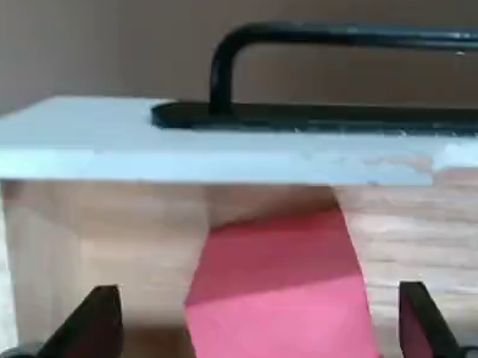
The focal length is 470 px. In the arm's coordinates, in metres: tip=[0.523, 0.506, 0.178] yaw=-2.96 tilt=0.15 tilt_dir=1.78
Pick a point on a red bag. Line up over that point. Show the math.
Red bag: pixel (276, 313)
Spot straight below the gripper: (264, 285)
Error right in the picture ≈ 0.004 m
Error up in the picture ≈ -0.001 m
Picture right, in the arm's axes = (cos(yaw), sin(yaw)) = (cos(-2.96), sin(-2.96)) = (-0.984, -0.181)
Picture up, in the arm's axes = (-sin(yaw), cos(yaw)) = (0.181, -0.984)
Move = error right × picture right + error up × picture up = 0.004 × (-0.984, -0.181) + (-0.001) × (0.181, -0.984) = (-0.004, 0.000) m
Goal = tip + move = (0.523, 0.506) + (-0.004, 0.000) = (0.519, 0.506) m
Length of the move = √((-0.004)² + 0.000²) = 0.004 m
Lined up to begin with (within 0.02 m)? 0.004 < 0.02, so yes
